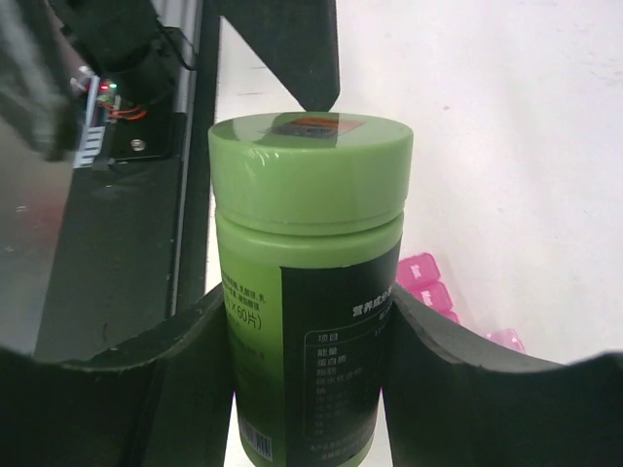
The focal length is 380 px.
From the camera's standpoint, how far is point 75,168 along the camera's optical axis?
0.434m

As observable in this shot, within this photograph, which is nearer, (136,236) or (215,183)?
(215,183)

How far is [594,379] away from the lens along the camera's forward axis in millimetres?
38

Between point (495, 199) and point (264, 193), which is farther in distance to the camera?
point (495, 199)

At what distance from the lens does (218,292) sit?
121mm

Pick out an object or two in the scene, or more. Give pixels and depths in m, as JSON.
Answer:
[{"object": "green pill bottle", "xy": [307, 292], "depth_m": 0.087}]

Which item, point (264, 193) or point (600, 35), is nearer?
point (264, 193)

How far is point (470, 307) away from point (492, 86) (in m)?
0.264

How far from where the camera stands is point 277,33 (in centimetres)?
13.4

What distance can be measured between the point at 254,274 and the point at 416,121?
393mm

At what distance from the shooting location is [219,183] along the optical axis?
0.086 metres

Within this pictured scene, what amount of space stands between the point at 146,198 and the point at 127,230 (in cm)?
4.0

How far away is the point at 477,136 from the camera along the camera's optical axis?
0.417m

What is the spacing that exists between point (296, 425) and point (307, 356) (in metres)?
0.026

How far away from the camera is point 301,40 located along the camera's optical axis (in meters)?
0.131

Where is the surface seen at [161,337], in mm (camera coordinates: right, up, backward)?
(-34, -22, -86)

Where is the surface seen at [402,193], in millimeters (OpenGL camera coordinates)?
(21, 11, -89)

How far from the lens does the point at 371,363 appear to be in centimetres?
10.7
